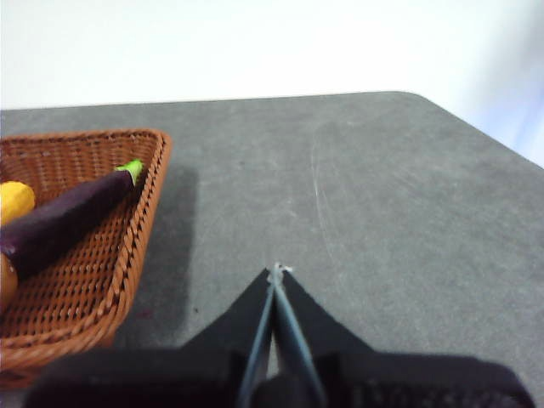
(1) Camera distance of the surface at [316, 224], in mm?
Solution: 376 mm.
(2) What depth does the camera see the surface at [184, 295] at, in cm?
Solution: 29 cm.
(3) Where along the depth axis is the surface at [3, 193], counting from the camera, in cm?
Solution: 32 cm.
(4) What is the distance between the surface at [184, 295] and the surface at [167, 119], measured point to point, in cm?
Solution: 41 cm.
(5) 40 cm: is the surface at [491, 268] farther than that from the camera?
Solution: No.
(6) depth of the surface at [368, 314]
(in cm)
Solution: 28 cm.
